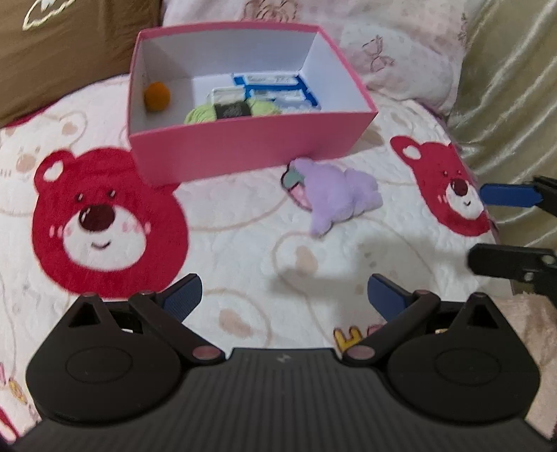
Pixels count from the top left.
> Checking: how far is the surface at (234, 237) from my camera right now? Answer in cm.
Approx. 29.7 centimetres.
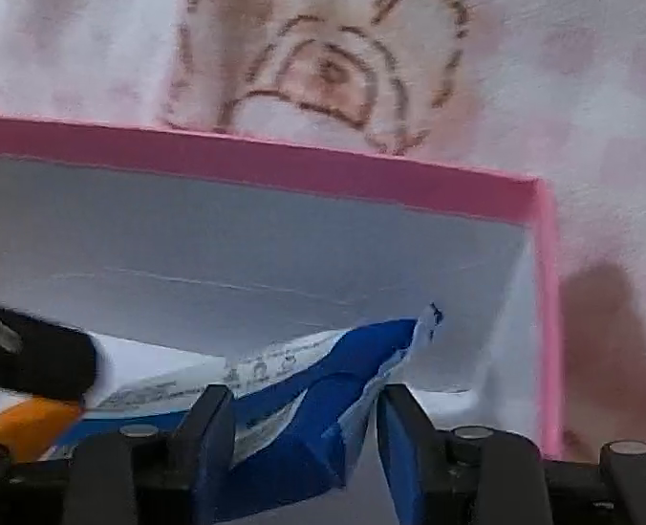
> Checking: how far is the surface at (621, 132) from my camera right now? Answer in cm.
Approx. 19.5 centimetres.
